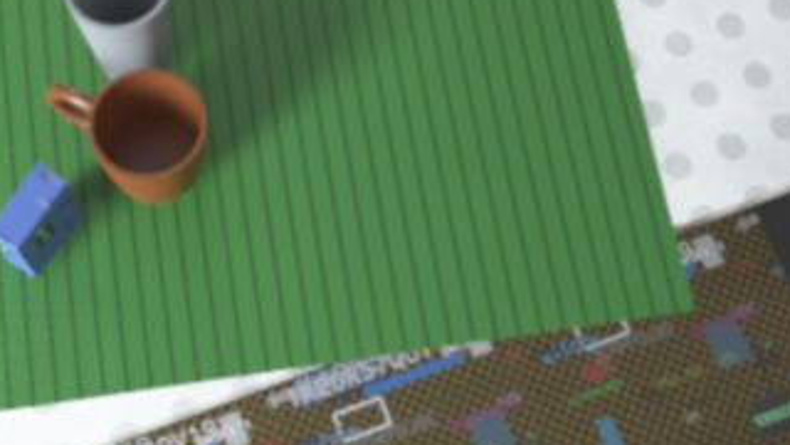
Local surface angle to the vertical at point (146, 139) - 90 deg
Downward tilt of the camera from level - 72 deg
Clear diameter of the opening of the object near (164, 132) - 0.069 meters
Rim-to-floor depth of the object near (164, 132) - 0.062 meters
